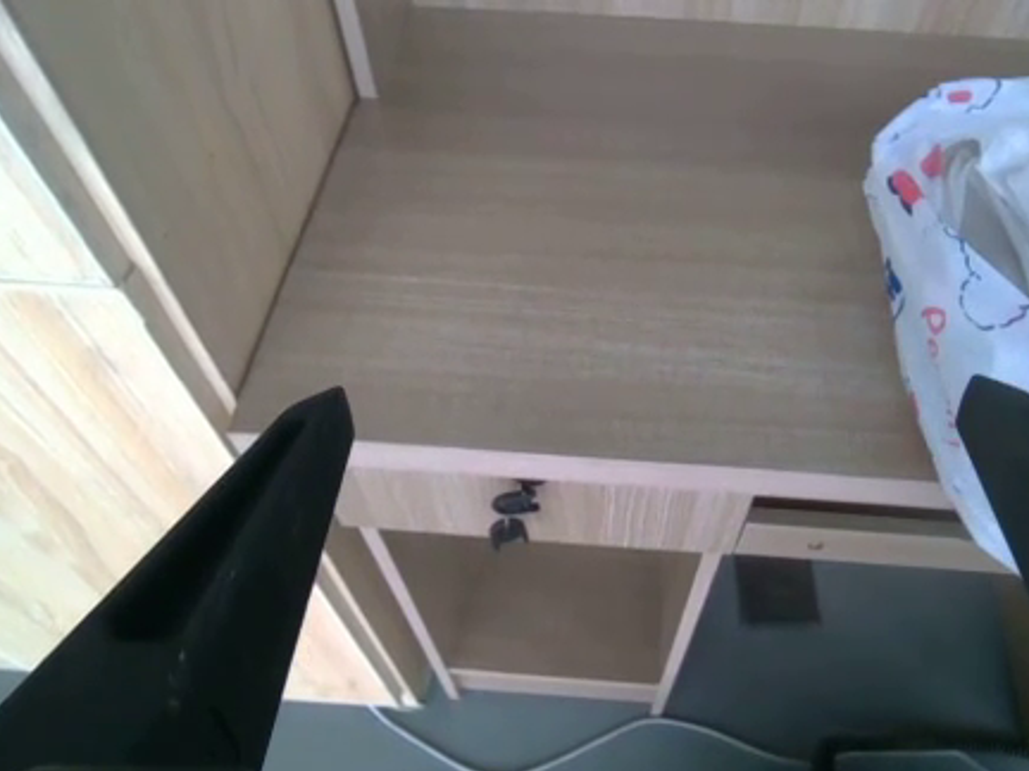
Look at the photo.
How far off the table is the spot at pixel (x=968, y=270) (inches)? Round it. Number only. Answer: 4
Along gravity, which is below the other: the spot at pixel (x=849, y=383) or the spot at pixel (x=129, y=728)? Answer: spot at pixel (x=849, y=383)
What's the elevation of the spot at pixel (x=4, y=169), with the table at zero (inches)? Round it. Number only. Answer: 7
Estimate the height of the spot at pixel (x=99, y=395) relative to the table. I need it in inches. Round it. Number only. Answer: 1
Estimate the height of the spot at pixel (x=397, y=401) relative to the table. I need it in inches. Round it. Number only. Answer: 0
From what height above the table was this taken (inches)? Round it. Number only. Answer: 15
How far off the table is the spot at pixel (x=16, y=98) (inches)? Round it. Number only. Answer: 8
